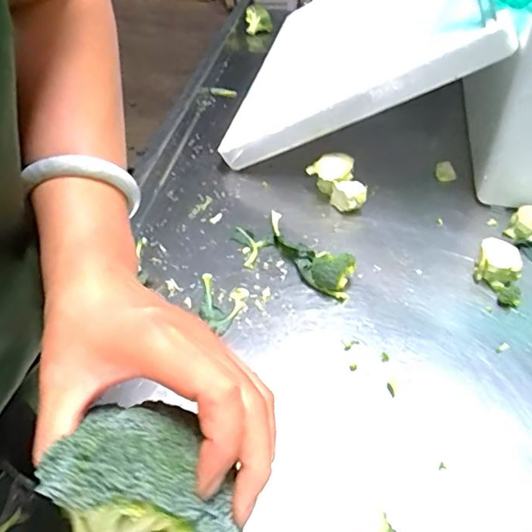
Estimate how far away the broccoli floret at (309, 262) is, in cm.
61.3
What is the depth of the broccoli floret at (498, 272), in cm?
59.7
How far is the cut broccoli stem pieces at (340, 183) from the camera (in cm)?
69.0
